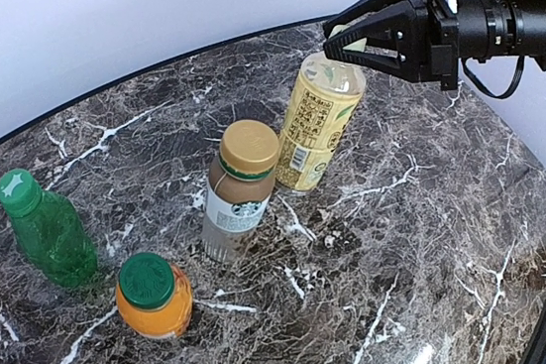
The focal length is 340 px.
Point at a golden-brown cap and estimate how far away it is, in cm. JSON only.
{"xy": [248, 143], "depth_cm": 22.5}
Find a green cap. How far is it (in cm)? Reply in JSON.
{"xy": [147, 277], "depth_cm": 22.4}
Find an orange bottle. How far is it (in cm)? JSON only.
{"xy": [156, 299], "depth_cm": 22.0}
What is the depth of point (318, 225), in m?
0.407
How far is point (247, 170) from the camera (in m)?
0.224
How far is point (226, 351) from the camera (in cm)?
32.0
